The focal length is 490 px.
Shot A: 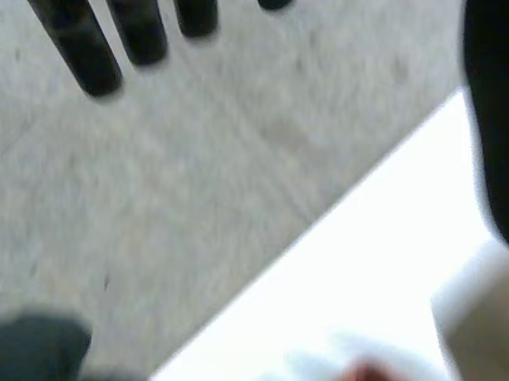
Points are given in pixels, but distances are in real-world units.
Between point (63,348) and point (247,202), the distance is 38.0 cm.
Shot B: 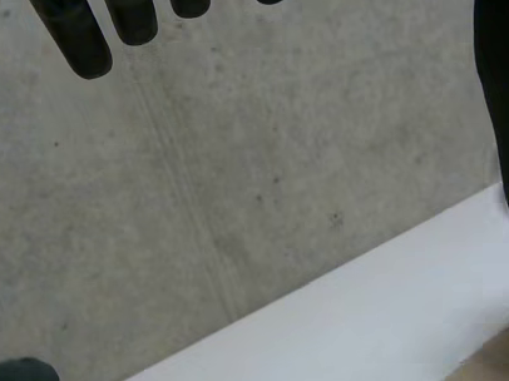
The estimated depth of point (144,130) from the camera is 68.1 cm.
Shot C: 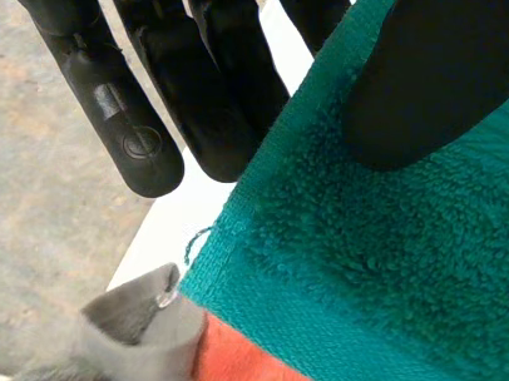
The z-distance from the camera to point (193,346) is 24.0 cm.
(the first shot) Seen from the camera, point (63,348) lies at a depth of 16.0 cm.
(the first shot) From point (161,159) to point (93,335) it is 18.2 cm.
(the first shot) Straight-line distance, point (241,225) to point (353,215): 12.1 cm.
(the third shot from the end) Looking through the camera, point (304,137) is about 56.0 cm away.
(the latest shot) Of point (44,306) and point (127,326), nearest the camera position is point (127,326).
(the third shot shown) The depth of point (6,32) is 48.2 cm.
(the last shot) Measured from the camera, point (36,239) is 53.3 cm away.
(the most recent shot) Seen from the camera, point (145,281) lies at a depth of 36.2 cm.
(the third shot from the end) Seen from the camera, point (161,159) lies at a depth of 50.6 cm.
